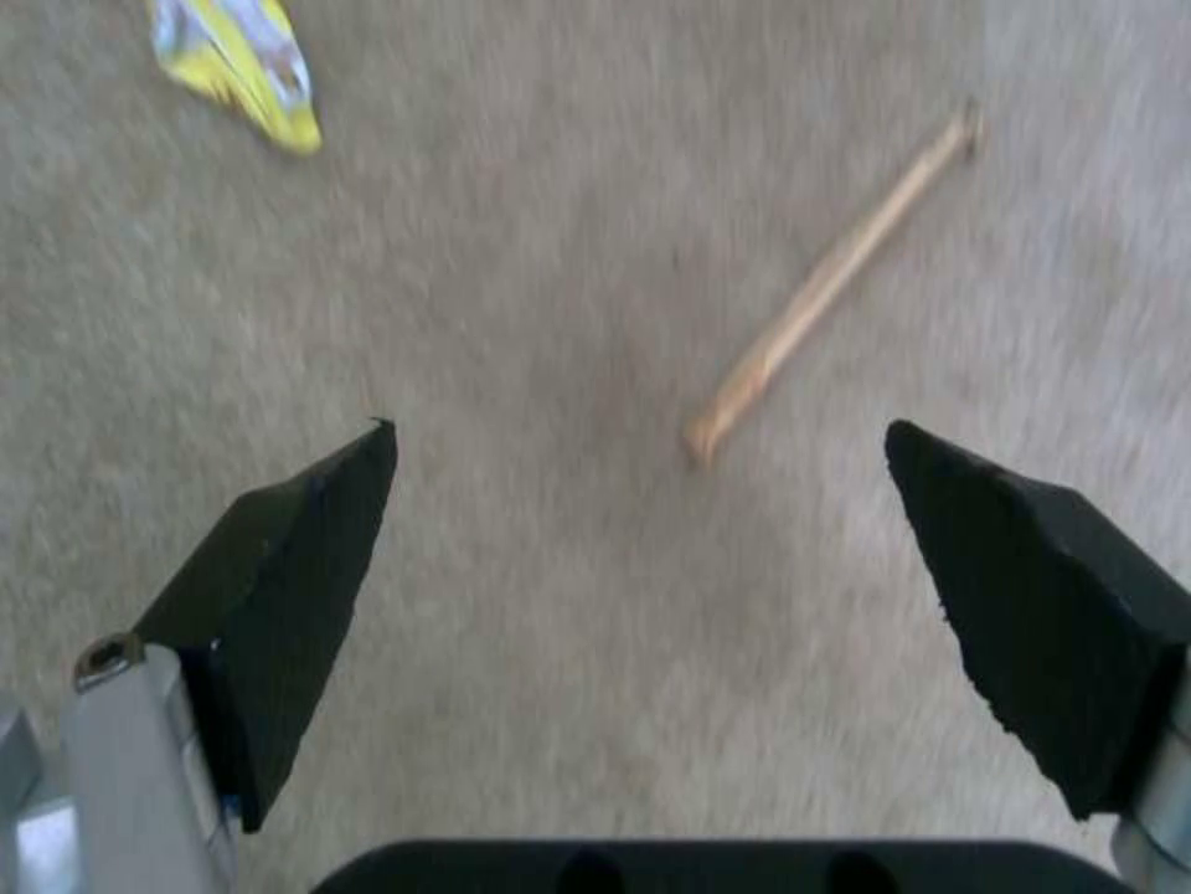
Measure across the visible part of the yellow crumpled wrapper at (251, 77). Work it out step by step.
Physical size ≈ 7.5 cm
Edges: (170, 77), (310, 77)
Size in pixels = 310 - 170 = 140 px
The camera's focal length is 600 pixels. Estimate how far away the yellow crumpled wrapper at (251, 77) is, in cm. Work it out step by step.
Distance from the camera = focal length · physical size / size in pixels = 600 · 7.5 / 140 = 32.1 cm
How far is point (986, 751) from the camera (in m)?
0.386
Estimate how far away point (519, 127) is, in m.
0.353
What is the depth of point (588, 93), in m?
0.357
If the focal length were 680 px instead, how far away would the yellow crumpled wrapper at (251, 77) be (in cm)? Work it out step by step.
Distance from the camera = focal length · physical size / size in pixels = 680 · 7.5 / 140 = 36.4 cm
